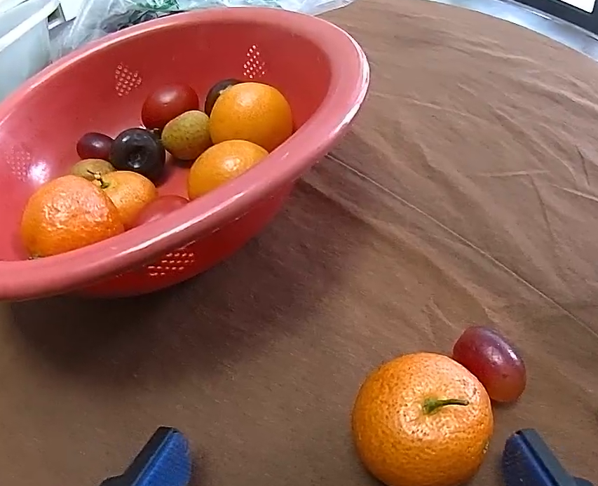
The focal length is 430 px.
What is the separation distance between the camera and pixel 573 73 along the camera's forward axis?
0.888ft

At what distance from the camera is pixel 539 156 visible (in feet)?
0.657

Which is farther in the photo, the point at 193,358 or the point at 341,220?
the point at 341,220

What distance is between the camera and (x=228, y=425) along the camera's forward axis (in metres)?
0.125

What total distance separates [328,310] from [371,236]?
0.038 meters

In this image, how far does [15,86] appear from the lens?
234 millimetres

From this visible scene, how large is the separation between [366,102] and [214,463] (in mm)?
203

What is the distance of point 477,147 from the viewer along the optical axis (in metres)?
0.206

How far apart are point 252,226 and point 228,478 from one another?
0.084 m

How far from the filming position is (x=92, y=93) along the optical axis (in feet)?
0.725

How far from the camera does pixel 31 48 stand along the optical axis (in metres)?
0.236

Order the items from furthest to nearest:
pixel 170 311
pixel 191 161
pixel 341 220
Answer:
pixel 191 161, pixel 341 220, pixel 170 311

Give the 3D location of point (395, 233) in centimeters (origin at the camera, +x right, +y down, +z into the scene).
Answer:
(3.8, -0.4, 17.0)

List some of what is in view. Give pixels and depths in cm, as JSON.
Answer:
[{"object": "green stem", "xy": [432, 406], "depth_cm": 9.5}, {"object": "red plastic colander bowl", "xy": [9, 281], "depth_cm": 9.9}, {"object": "brown tablecloth", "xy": [535, 162], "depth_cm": 19.6}, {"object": "oval red grape", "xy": [491, 363], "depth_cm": 11.5}]

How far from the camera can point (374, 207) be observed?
0.180 metres

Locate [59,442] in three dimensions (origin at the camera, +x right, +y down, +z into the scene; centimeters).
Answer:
(-8.8, 6.6, 12.5)

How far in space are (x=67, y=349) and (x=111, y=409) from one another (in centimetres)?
3.6

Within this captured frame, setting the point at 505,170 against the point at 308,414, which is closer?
the point at 308,414
